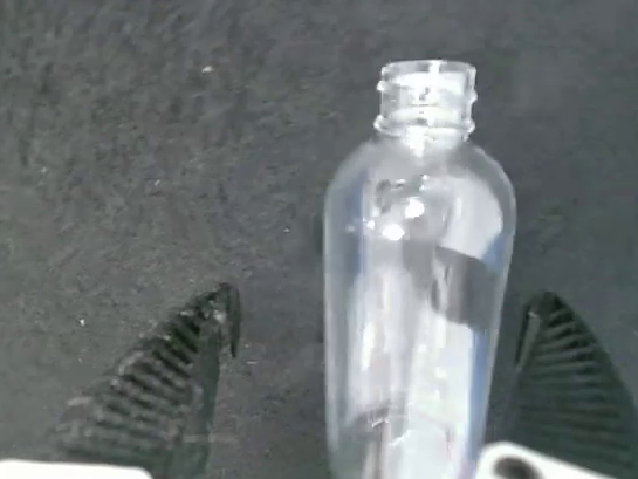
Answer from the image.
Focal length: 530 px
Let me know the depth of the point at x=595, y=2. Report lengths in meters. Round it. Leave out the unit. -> 0.12
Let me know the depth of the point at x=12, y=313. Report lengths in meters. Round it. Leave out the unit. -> 0.15
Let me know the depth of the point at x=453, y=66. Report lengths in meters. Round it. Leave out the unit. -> 0.13
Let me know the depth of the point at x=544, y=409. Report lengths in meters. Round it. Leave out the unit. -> 0.09
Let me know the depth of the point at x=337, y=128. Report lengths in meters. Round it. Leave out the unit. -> 0.13
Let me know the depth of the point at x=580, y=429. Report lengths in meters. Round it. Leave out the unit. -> 0.09
